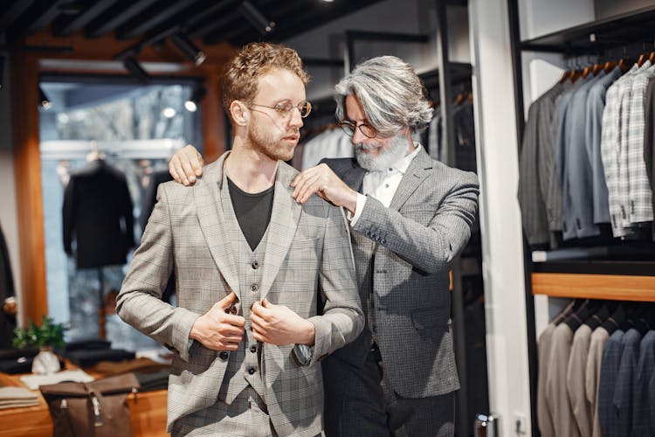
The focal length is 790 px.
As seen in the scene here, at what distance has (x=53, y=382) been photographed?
4.05 meters

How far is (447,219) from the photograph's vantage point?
7.86 feet

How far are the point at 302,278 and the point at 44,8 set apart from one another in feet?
13.5

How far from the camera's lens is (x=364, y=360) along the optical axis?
243 cm

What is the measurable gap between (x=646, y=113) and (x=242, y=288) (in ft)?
7.04

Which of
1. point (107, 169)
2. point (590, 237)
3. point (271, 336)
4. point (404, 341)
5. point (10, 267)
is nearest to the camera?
point (271, 336)

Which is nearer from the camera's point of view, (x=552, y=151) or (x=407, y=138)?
(x=407, y=138)

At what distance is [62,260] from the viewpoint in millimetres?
7875

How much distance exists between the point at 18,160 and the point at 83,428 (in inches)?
139

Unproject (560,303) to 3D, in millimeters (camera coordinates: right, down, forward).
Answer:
(1223, 447, 4133)

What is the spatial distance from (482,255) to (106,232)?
4.14 m

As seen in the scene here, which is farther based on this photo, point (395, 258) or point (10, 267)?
point (10, 267)

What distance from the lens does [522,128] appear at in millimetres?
3955

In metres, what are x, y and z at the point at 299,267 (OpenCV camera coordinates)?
(-0.08, 0.13, 2.12)

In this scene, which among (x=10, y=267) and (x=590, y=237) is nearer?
(x=590, y=237)

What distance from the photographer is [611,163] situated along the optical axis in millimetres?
3566

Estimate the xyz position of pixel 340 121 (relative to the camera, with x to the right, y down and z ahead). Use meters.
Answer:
(0.04, -0.33, 2.63)

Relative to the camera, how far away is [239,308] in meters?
2.06

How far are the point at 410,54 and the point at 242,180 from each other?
3.61m

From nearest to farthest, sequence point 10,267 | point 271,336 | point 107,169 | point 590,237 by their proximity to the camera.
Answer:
point 271,336
point 590,237
point 10,267
point 107,169

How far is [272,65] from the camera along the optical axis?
7.06 ft

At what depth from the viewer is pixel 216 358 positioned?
2053 millimetres

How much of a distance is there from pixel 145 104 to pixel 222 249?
6743 mm
